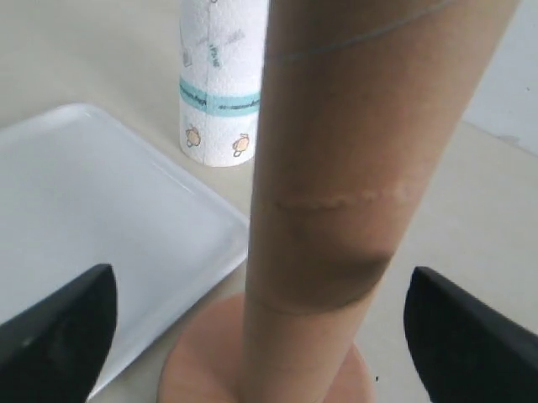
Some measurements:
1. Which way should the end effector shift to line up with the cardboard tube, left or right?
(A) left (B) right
(B) right
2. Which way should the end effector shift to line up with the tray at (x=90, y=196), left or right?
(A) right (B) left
(B) left
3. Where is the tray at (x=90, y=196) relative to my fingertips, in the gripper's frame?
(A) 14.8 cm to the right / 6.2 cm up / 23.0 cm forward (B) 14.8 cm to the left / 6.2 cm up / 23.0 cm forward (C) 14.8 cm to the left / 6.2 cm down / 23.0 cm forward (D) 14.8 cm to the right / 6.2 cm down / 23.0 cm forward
(C) 14.8 cm to the left / 6.2 cm down / 23.0 cm forward
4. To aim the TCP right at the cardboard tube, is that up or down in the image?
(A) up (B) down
(A) up
